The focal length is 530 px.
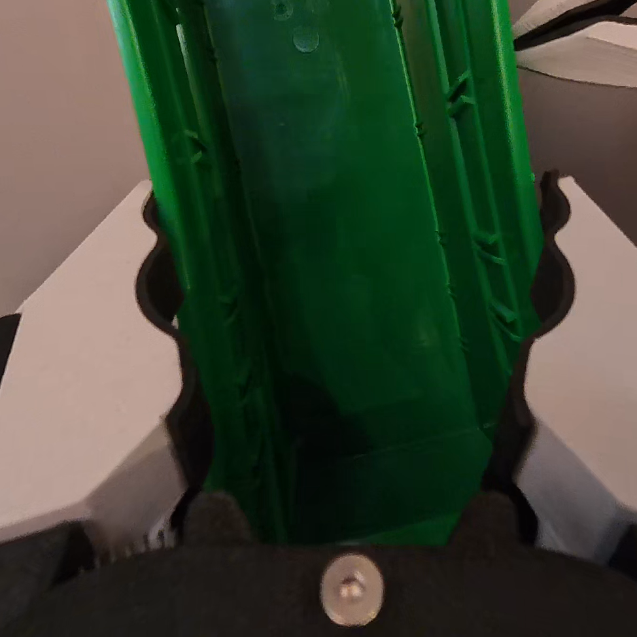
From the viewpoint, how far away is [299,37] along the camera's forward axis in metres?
0.190

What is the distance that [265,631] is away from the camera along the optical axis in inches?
2.08

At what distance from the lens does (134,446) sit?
7.1 cm

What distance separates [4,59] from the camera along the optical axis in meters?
0.247

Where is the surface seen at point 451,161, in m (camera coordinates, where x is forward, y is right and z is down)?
(0.164, 0.045, -0.053)

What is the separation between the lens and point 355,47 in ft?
0.622

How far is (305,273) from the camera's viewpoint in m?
0.208

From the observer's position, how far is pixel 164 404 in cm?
7.6

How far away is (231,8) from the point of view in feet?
0.621

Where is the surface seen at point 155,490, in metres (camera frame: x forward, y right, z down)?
(0.075, -0.020, 0.020)

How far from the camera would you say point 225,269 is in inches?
6.25
